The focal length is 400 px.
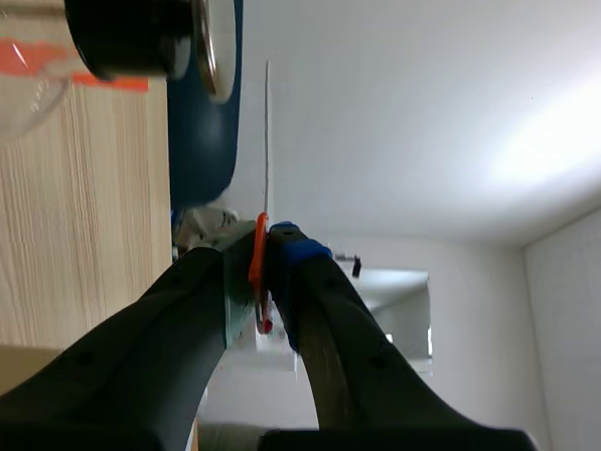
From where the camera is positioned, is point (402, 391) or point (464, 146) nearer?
point (402, 391)

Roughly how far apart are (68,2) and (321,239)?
2519mm

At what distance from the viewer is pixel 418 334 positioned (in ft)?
8.184

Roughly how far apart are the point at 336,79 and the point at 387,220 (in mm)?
1211

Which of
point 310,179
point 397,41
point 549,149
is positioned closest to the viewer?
point 397,41

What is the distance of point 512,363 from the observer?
2369 mm

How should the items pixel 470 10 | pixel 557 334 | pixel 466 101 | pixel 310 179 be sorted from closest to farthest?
pixel 470 10, pixel 466 101, pixel 310 179, pixel 557 334

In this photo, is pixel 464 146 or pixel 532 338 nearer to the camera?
pixel 464 146

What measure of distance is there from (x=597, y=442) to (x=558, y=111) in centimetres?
168.5

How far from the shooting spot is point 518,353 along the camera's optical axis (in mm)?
2385

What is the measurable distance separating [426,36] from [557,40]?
1.211ft

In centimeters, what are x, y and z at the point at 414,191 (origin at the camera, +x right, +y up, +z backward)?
(57.3, 17.0, -198.1)

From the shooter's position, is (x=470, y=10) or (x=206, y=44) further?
(x=470, y=10)

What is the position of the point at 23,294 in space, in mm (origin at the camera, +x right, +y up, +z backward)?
(-183, -46, -258)

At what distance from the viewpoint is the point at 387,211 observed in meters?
2.223

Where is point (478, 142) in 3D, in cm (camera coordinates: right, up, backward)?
(71.3, 33.3, -156.2)

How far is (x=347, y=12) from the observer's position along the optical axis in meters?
1.065

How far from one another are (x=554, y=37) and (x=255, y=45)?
858 millimetres

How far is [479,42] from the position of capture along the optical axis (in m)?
1.124

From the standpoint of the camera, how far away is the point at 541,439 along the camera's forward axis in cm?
224.0

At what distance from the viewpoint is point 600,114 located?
136.3cm

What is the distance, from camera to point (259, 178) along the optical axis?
194.2cm

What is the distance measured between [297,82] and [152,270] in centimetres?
101.0
